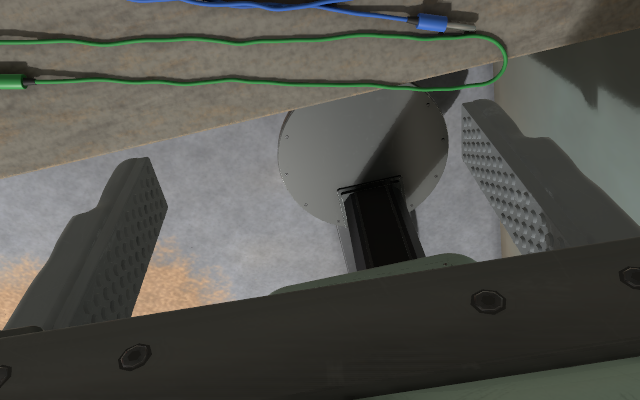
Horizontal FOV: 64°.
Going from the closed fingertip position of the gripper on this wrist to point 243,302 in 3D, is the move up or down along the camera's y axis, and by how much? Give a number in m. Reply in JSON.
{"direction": "down", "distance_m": 0.030}

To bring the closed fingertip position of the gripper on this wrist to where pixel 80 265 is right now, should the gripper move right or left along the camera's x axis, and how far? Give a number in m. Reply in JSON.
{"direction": "left", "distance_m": 0.050}

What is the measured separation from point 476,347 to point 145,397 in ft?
0.14

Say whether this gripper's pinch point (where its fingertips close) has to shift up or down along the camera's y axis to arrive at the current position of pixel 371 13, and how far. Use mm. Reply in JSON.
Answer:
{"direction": "up", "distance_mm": 156}

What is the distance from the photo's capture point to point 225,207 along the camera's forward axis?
1560mm

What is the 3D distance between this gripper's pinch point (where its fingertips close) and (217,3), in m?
0.34

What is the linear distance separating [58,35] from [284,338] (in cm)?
48.6

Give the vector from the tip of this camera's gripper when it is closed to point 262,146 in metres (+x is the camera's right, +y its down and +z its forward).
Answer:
(-0.162, -0.140, 1.297)

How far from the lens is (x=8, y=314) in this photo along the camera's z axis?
173.0 centimetres

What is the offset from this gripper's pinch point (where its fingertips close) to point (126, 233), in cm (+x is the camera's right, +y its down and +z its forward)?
(-4.7, 2.3, -3.1)

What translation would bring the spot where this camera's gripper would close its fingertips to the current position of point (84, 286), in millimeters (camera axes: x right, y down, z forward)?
(-47, 32, -54)

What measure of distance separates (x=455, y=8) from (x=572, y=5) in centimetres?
11.1

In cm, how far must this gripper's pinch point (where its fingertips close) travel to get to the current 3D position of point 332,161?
107.0

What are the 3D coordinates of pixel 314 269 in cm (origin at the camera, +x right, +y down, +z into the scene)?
(-1.8, 23.3, 170.6)

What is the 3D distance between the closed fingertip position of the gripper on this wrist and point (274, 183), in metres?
1.37

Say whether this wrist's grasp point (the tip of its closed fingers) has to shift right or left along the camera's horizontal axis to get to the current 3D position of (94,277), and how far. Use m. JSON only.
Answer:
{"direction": "left", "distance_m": 0.046}

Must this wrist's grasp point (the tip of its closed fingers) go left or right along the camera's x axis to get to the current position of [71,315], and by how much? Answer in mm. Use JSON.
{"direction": "left", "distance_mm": 46}

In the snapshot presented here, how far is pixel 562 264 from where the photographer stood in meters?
0.07

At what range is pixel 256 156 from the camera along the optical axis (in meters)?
1.48

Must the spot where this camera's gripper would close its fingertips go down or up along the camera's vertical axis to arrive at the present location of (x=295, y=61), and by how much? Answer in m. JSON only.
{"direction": "up", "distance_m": 0.119}
